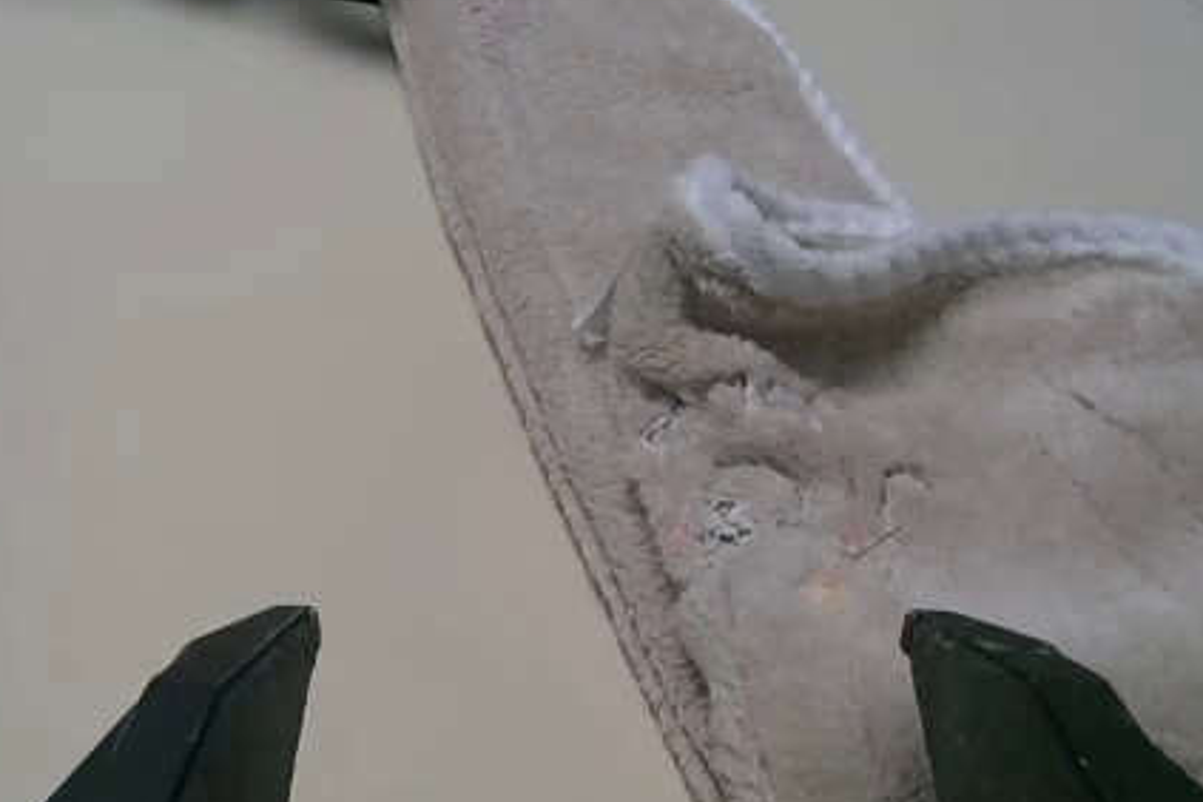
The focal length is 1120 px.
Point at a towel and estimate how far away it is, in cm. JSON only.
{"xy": [823, 416], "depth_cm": 17.4}
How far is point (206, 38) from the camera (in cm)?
30.4
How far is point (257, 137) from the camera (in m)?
0.269
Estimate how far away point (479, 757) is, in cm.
15.6
